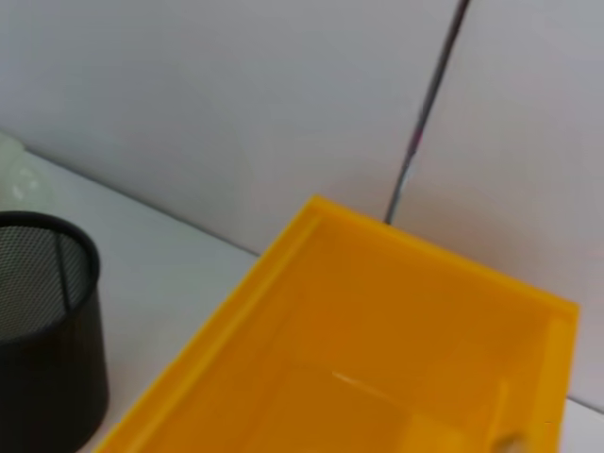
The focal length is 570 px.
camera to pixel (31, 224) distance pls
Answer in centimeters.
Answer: 28.0 centimeters.
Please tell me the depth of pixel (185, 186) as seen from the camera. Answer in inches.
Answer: I'd estimate 16.5 inches.
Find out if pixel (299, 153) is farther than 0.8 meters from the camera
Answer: nope
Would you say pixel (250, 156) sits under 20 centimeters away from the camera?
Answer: nope
